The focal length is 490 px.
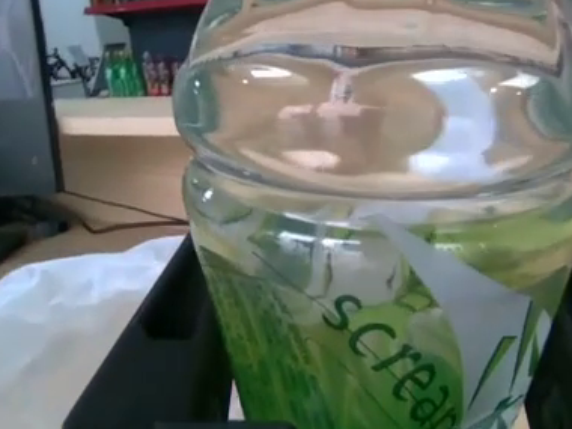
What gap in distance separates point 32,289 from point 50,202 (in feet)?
1.655

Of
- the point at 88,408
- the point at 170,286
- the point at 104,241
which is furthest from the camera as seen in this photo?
the point at 104,241

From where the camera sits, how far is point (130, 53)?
2455mm

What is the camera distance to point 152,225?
0.693 metres

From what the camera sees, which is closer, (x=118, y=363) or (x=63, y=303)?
(x=118, y=363)

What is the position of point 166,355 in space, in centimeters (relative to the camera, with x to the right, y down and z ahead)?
(-1.8, 2.2, 7.9)

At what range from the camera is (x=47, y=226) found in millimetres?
725

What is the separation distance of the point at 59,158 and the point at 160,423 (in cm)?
57.0

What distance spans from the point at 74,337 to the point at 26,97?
336 millimetres

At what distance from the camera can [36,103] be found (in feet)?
1.830

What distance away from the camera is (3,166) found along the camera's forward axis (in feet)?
1.883

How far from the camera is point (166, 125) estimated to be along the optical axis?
0.504 meters

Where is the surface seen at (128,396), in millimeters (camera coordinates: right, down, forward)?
(-22, 26, 72)

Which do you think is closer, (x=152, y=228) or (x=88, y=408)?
(x=88, y=408)

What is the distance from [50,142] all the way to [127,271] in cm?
29.5

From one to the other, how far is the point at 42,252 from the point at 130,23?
2026 millimetres

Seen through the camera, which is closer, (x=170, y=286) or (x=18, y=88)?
(x=170, y=286)

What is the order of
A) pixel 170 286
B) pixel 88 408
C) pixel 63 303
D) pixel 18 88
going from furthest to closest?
pixel 18 88, pixel 63 303, pixel 170 286, pixel 88 408

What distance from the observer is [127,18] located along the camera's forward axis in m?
2.419

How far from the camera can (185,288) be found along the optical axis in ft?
0.314

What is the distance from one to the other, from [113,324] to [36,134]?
0.311 meters

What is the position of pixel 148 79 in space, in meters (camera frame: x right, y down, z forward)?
(-0.610, -0.605, 2.262)

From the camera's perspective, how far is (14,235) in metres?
0.710
